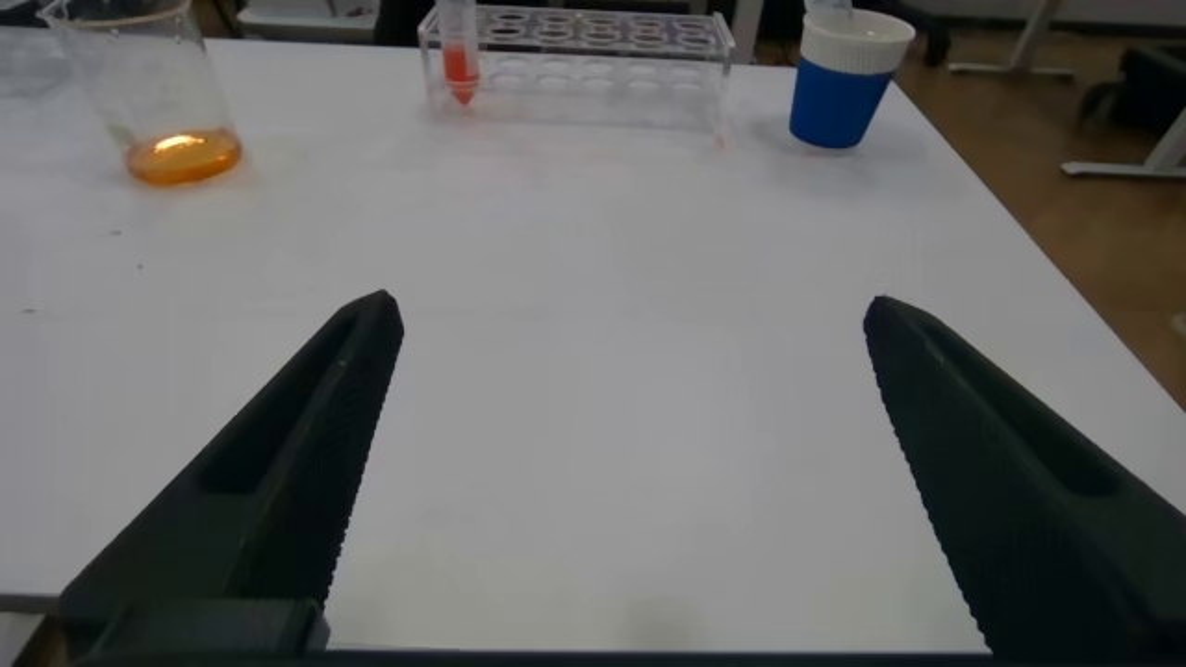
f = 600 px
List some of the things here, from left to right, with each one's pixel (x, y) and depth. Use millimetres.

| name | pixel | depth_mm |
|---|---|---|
| clear plastic beaker | [145, 69] | 365 |
| tube with red liquid | [458, 25] | 454 |
| clear test tube rack | [658, 71] | 535 |
| blue and white cup | [845, 69] | 429 |

